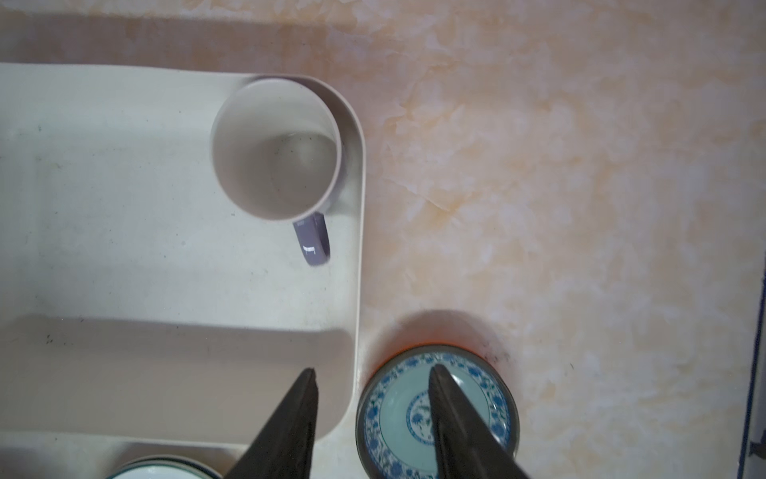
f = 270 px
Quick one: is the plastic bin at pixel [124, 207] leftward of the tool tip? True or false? True
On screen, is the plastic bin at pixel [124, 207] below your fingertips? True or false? False
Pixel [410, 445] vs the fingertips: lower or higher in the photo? Lower
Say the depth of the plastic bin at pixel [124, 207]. 263 millimeters
